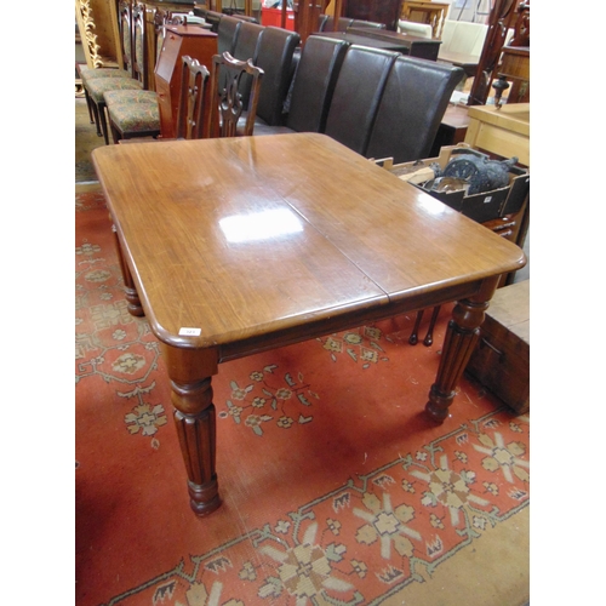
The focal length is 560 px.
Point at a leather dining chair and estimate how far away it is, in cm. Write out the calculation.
Pixel: (359, 96)
Opposite edges: (344, 144), (372, 49)
Size in pixels = sqrt((372 - 344)^2 + (144 - 49)^2) = 99 px
True size: about 52.0 cm
Depth = focal length * true size / size in pixels = 560 * 52.0 / 99 = 294.1 cm
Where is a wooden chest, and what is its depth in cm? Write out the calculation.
Pixel: (506, 347)
Opposite edges: (503, 400), (508, 286)
Size in pixels = sqrt((508 - 503)^2 + (400 - 286)^2) = 114 px
True size: about 42.0 cm
Depth = focal length * true size / size in pixels = 560 * 42.0 / 114 = 206.3 cm
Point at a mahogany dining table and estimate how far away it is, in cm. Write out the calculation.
Pixel: (281, 261)
Opposite edges: (121, 257), (521, 264)
Size in pixels = sqrt((521 - 121)^2 + (264 - 257)^2) = 400 px
True size: about 111.9 cm
Depth = focal length * true size / size in pixels = 560 * 111.9 / 400 = 156.7 cm
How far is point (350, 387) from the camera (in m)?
2.093
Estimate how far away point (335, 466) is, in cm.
183.5
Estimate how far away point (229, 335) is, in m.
1.291
